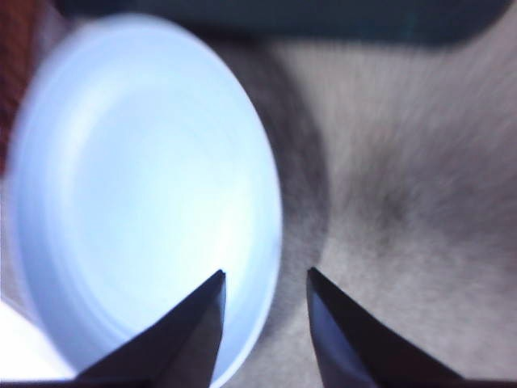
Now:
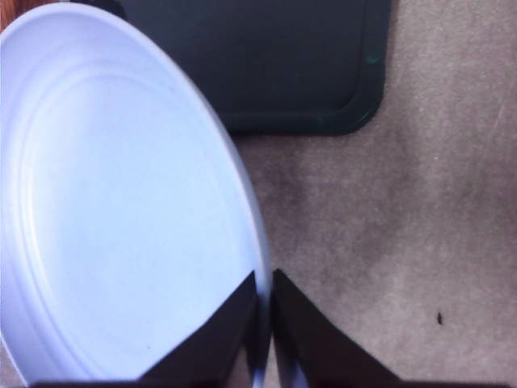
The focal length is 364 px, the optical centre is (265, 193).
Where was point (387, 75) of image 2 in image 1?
out of view
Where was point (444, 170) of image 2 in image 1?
out of view
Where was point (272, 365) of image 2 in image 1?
[301, 338]
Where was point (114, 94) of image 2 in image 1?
out of view
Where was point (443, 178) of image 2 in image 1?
out of view
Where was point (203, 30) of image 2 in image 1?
out of view
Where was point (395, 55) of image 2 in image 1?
out of view
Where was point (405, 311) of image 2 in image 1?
[494, 308]
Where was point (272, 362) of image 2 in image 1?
[301, 334]
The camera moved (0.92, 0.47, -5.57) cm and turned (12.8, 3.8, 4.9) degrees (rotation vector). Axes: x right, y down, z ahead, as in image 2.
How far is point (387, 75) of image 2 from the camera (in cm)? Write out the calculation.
In image 1: out of view, so can't triangulate
Depth by eye: about 19.8 cm
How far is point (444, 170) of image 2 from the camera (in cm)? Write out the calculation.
In image 1: out of view, so can't triangulate
Depth by eye: about 18.0 cm
